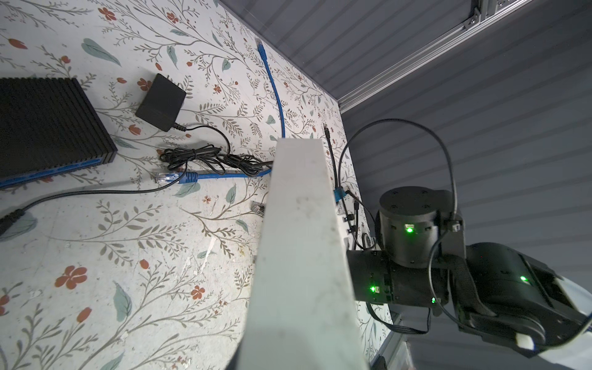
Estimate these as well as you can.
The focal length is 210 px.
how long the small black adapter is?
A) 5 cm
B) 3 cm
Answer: A) 5 cm
